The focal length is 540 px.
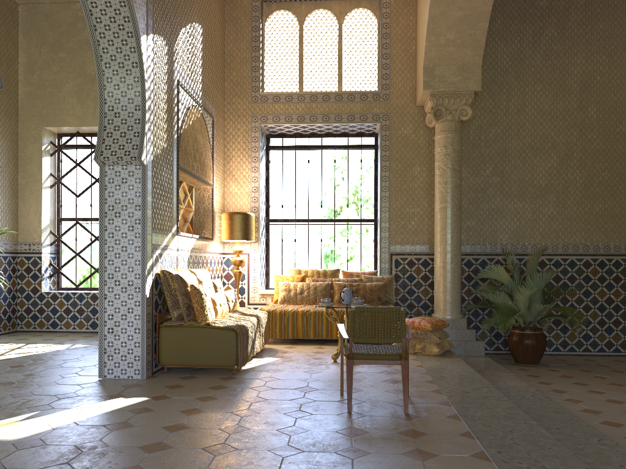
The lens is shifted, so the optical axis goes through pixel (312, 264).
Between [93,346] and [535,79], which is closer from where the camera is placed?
[93,346]

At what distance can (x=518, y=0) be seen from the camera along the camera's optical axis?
12.4m

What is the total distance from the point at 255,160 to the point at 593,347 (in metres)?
8.87

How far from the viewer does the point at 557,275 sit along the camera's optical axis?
1231 cm

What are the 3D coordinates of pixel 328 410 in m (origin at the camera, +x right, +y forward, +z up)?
(0.18, 6.25, -1.68)

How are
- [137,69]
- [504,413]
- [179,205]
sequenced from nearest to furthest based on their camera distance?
[504,413], [137,69], [179,205]

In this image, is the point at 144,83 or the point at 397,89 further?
the point at 397,89

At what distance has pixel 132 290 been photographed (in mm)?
7835

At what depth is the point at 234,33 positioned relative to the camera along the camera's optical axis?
12793 mm

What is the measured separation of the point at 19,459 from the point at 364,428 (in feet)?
10.4

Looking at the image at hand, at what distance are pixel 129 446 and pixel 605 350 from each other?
11036 millimetres

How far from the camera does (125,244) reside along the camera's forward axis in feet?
25.7

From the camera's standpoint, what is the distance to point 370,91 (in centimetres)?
1255

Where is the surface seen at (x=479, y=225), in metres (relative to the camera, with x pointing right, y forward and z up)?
(3.82, 12.42, 0.90)

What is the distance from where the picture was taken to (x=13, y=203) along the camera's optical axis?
12968 mm

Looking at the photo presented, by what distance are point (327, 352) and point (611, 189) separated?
7.54 meters

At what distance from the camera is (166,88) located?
875 centimetres

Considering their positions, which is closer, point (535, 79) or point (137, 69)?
point (137, 69)

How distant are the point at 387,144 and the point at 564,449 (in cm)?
884

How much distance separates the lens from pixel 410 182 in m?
12.5

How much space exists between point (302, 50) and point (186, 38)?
390 centimetres

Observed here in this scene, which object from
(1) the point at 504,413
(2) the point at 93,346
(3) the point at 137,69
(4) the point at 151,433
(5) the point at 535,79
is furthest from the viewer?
(5) the point at 535,79

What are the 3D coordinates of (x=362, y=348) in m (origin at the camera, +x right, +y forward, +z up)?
(0.61, 6.68, -1.03)
